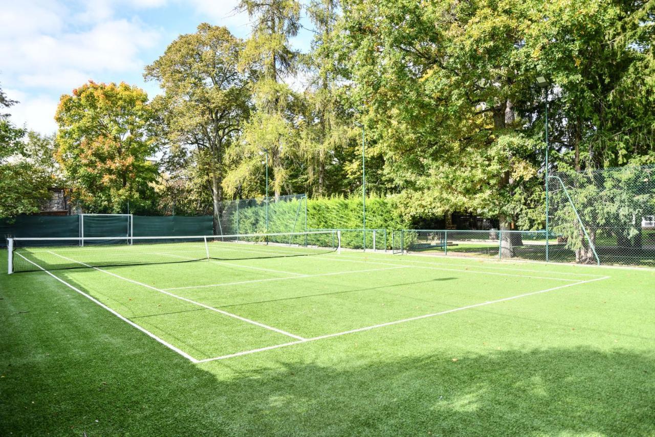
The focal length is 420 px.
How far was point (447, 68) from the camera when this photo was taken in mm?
16531

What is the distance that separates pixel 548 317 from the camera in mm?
6938

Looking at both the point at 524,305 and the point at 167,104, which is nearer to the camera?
the point at 524,305

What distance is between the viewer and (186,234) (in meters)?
33.8

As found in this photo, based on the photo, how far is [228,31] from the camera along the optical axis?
115 ft

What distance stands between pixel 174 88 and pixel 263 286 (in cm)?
2872

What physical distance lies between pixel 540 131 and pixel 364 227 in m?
9.32

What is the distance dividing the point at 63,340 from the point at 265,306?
3.34 meters

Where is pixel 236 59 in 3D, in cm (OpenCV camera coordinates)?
(-746, -1300, 3469)

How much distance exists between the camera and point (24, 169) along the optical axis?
29109mm

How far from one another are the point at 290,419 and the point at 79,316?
5.44m

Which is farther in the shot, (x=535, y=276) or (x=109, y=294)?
(x=535, y=276)

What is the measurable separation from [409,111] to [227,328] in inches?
552

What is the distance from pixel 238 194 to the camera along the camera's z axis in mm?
36656

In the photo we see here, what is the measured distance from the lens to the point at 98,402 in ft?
12.3

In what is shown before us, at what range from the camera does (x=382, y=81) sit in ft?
58.9

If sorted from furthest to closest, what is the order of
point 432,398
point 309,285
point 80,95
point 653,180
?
1. point 80,95
2. point 653,180
3. point 309,285
4. point 432,398

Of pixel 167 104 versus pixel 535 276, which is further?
pixel 167 104

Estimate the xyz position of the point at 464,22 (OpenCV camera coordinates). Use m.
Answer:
(5.50, -7.83, 17.00)

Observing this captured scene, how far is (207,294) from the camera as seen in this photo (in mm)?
9375

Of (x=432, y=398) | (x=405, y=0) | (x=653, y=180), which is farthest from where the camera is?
(x=405, y=0)

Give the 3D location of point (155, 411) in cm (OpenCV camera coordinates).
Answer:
(-145, 162, 358)

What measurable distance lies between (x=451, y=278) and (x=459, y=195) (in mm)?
7114
